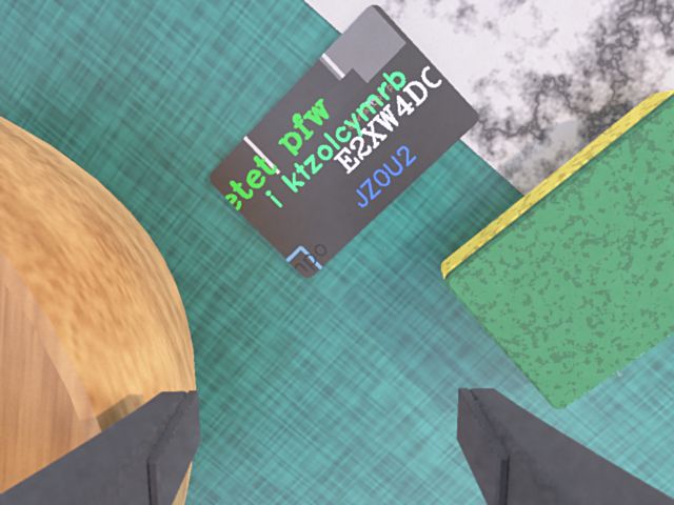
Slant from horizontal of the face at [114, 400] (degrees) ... 87
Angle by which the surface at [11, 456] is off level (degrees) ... 0
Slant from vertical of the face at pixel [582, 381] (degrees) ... 90
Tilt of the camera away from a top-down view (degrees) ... 13
